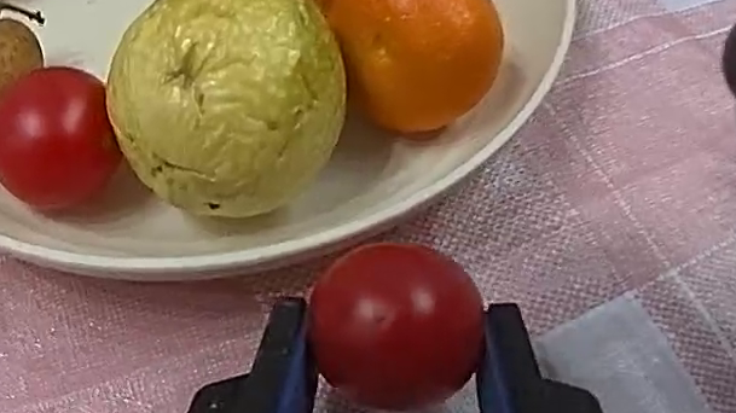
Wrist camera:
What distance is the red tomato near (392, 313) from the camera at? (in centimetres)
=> 11.1 centimetres.
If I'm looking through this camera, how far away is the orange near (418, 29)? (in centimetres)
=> 15.9 centimetres.
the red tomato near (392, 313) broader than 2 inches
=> No.
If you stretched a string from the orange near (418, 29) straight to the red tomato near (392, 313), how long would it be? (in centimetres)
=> 6.9 centimetres.
